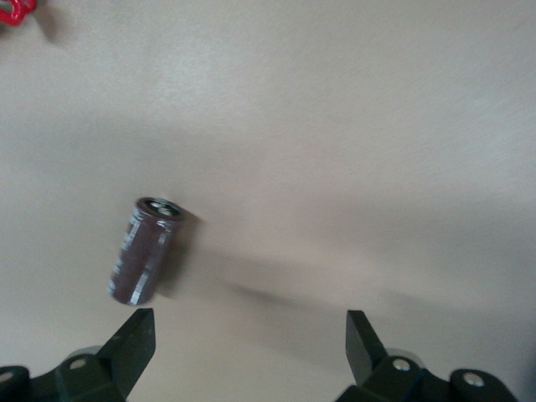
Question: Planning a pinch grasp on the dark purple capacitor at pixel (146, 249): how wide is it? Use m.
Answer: That'd be about 0.024 m.

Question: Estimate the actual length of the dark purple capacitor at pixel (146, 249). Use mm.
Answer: around 65 mm

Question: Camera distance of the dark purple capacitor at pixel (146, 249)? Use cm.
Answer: Roughly 18.6 cm.

